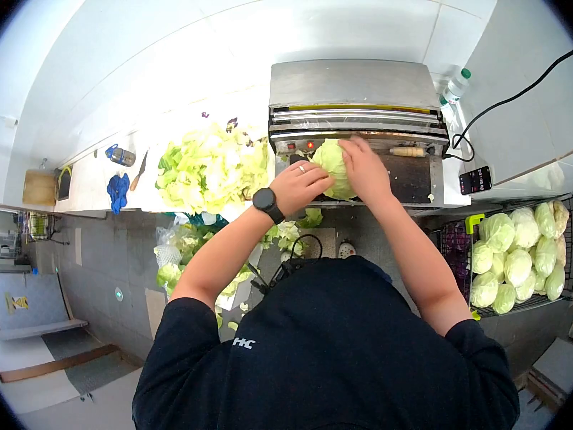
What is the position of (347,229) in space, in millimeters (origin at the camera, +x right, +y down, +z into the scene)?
(403, 95, 1413)

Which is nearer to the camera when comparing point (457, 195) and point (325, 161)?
point (325, 161)

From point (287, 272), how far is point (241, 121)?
557 mm

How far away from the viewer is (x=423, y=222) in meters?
1.330

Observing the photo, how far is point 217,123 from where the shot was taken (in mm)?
753

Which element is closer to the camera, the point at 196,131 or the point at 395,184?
the point at 395,184

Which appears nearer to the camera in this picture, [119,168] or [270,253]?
[119,168]

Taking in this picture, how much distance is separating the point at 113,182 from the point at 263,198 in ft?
3.444

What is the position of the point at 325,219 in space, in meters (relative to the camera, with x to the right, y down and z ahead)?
(0.264, 0.030, 1.453)

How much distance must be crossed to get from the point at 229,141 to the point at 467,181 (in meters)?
0.821

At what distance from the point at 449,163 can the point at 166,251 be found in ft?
4.720

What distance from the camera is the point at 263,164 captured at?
2.197 ft

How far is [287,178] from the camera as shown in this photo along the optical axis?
0.404m

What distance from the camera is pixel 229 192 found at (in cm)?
68.4

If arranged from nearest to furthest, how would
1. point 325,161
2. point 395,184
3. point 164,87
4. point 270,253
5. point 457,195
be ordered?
point 325,161 < point 395,184 < point 457,195 < point 164,87 < point 270,253

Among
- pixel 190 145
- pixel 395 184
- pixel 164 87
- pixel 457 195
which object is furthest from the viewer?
pixel 164 87

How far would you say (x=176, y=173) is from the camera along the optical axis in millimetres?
707

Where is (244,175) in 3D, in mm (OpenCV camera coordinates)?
(-135, -128, 693)

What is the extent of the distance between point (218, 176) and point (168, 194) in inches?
7.99

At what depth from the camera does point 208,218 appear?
123.8 centimetres

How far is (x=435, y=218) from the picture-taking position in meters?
1.346

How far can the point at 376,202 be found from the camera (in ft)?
1.185

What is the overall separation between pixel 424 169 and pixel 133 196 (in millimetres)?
1189
